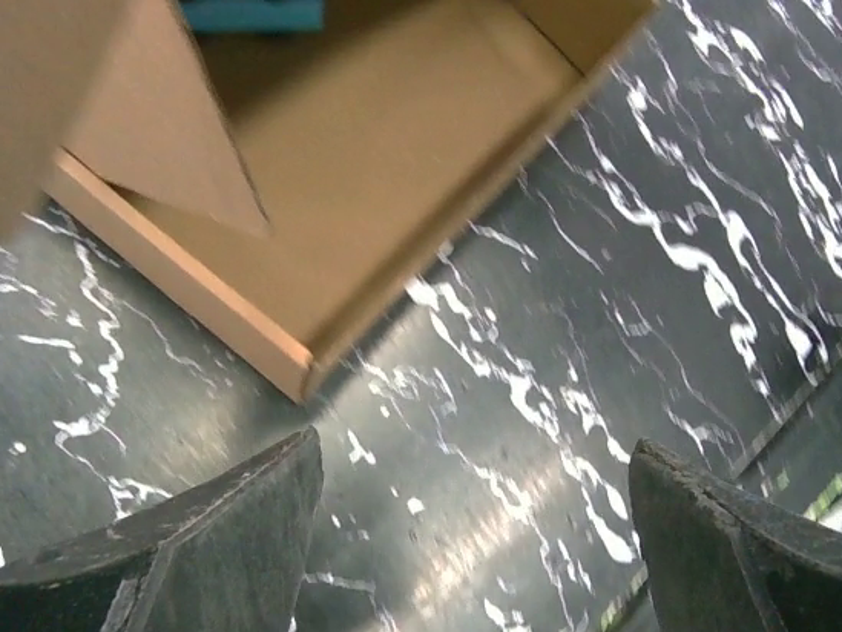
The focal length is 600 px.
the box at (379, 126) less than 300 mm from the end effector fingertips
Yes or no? Yes
